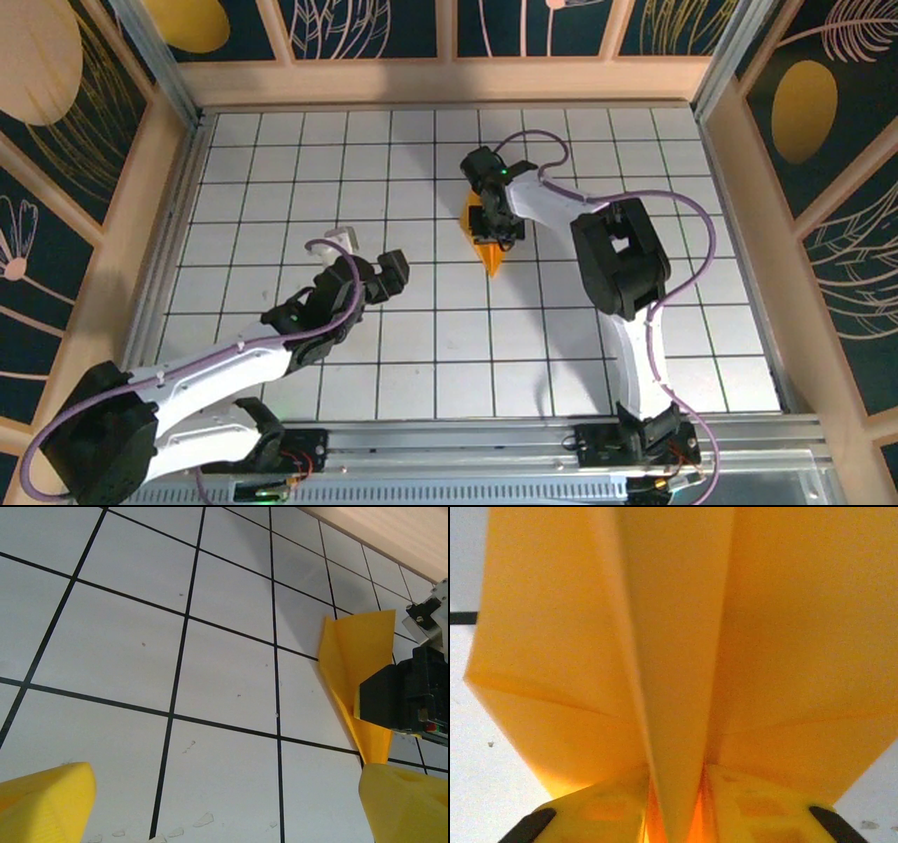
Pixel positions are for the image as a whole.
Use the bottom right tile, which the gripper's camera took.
fingertip-to-paper plane at (681, 647) distance (centimetres)	4.6
